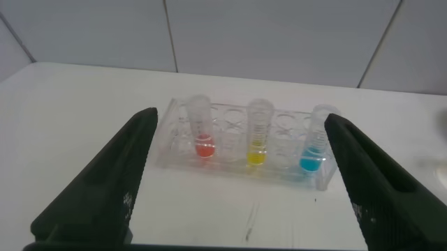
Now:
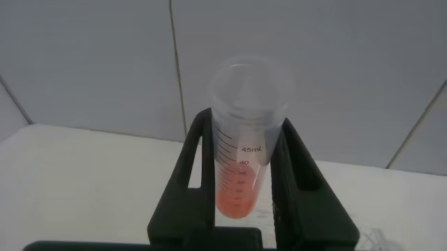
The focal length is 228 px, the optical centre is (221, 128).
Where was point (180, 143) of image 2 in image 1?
[171, 74]
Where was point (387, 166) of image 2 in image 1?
[358, 86]
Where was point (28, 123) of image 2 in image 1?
[32, 61]
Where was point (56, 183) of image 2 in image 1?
[62, 105]
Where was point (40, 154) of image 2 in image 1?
[46, 85]
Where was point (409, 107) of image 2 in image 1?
[375, 23]
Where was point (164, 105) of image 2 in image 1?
[154, 35]
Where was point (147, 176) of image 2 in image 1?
[142, 98]
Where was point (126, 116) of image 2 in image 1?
[120, 49]
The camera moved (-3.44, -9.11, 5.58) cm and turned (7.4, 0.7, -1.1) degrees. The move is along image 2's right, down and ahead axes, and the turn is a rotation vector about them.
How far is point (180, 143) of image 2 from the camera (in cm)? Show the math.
Match in image 1: (171, 74)
Lens distortion: small
Corrected for the turn = (171, 74) rotated by (-7.4, -0.7, 1.1) degrees = (170, 103)
Disparity in y = 103 - 143 = -40 px
Pixels from centre = 103 - 128 = -25 px
Depth = (focal length × move down - pixels from centre × move ahead) / disparity = (228 × (-9.11) - (-25) × 5.58) / (-40) = (-2077.08 - (-139.5)) / (-40) = -1937.58 / (-40) = 48.4 cm
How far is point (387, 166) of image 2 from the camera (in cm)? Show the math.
Match in image 1: (358, 86)
Lens distortion: small
Corrected for the turn = (358, 86) rotated by (-7.4, -0.7, 1.1) degrees = (353, 119)
Disparity in y = 119 - 166 = -47 px
Pixels from centre = 119 - 128 = -9 px
Depth = (focal length × move down - pixels from centre × move ahead) / disparity = (228 × (-9.11) - (-9) × 5.58) / (-47) = (-2077.08 - (-50.22)) / (-47) = -2026.86 / (-47) = 43.1 cm
